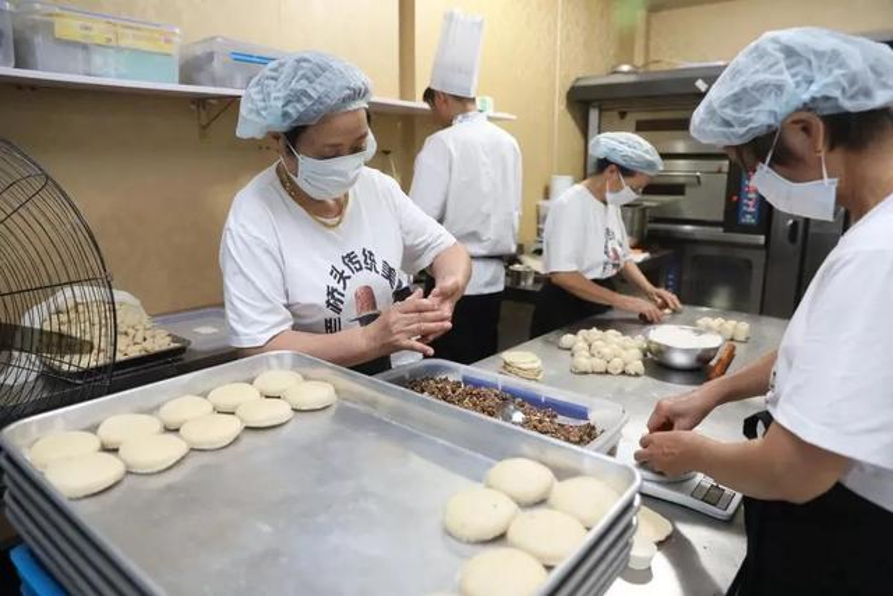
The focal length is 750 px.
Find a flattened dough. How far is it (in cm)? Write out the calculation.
Position in the image: (85, 473)
Opposite edges: (46, 479), (123, 468)
Apparent size = √((123 − 46)² + (479 − 468)²) = 78 px
Physical size ≈ 9.2 cm
Depth = focal length × physical size ÷ apparent size = 750 × 9.2 ÷ 78 = 88.5 cm
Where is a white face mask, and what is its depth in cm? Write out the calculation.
Position in the image: (797, 191)
Opposite edges: (755, 173), (833, 207)
Apparent size = √((833 − 755)² + (207 − 173)²) = 85 px
Physical size ≈ 11.9 cm
Depth = focal length × physical size ÷ apparent size = 750 × 11.9 ÷ 85 = 105.0 cm
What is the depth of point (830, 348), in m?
0.862
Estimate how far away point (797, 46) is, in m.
1.014
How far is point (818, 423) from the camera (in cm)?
86.4
